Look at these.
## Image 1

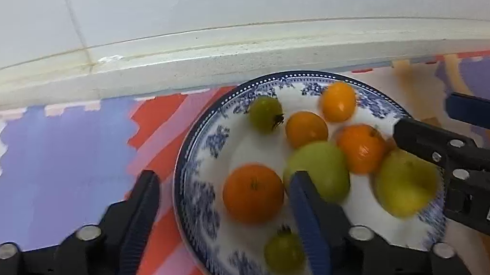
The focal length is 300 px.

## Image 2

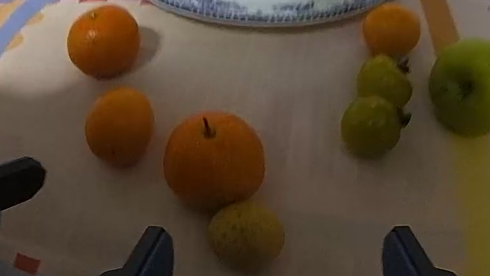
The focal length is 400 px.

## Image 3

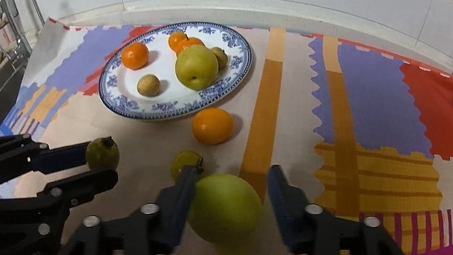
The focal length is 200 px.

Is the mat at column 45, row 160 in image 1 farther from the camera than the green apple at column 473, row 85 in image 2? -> Yes
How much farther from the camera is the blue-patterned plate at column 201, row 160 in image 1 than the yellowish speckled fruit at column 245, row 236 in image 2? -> 3.4 inches
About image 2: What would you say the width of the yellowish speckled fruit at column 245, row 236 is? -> 1.0 inches
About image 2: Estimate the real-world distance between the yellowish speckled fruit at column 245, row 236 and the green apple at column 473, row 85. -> 4.9 inches
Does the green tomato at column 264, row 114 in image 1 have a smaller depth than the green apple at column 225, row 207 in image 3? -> No
